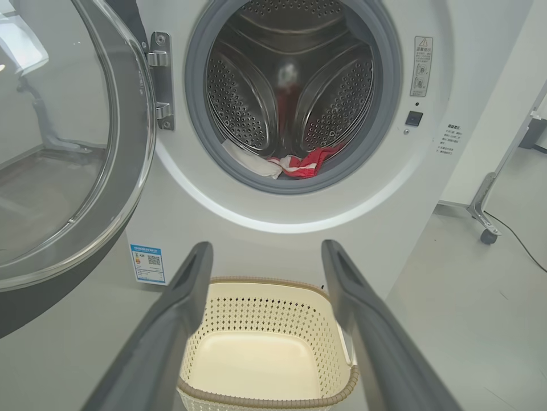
Taking depth into account, the surface at 316,247 and the surface at 254,99 are 294 mm apart.
